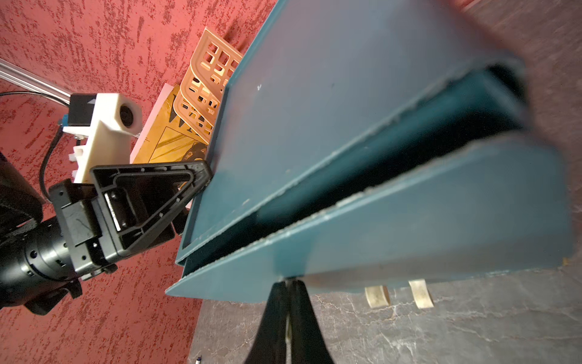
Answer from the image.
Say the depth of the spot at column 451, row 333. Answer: Roughly 18.7 cm
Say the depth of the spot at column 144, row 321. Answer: Roughly 57.9 cm
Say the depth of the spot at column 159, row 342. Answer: Roughly 58.9 cm
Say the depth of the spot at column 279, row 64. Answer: Roughly 13.4 cm
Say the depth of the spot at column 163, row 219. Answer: Roughly 15.3 cm
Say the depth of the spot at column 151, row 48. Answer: Roughly 44.2 cm
